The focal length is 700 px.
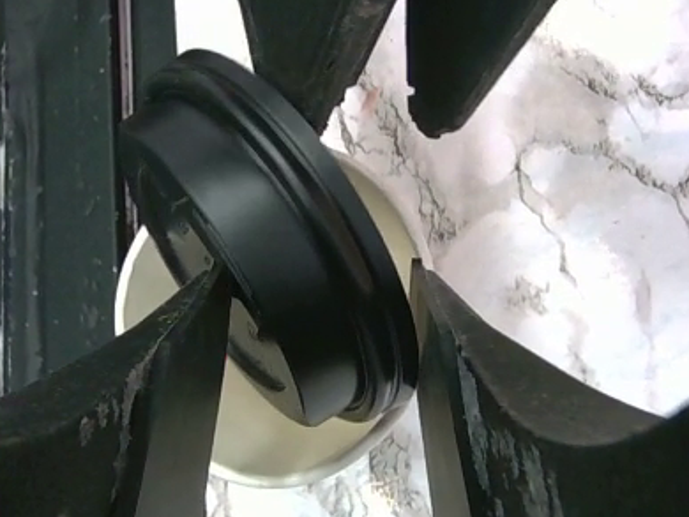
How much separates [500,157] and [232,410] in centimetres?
15.8

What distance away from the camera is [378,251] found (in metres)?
0.121

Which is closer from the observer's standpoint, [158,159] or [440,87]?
[158,159]

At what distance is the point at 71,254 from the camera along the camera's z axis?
1.085ft

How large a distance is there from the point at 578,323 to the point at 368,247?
168 mm

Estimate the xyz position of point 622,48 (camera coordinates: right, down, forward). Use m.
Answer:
(0.112, -0.085, 0.272)

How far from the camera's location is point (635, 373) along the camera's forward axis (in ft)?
0.837

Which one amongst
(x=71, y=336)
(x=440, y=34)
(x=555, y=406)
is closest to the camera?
(x=555, y=406)

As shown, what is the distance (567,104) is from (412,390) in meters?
0.180

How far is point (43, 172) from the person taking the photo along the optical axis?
34.1 cm

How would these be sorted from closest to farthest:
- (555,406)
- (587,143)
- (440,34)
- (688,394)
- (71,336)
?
(555,406)
(440,34)
(688,394)
(587,143)
(71,336)

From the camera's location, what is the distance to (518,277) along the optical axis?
0.271m

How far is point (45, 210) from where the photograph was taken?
338 millimetres

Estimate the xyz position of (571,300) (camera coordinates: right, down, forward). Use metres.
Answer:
(0.086, 0.016, 0.265)

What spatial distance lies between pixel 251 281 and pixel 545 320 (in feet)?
0.581

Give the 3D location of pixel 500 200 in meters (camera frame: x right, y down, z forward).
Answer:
(0.063, -0.024, 0.277)

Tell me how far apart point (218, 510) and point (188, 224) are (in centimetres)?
19.4

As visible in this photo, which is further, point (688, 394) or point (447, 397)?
point (688, 394)

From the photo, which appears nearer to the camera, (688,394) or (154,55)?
(688,394)

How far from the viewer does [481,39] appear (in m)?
0.137

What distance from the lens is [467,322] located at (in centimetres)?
11.2

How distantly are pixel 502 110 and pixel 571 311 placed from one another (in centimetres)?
8.5

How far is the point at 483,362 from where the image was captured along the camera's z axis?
0.094 meters
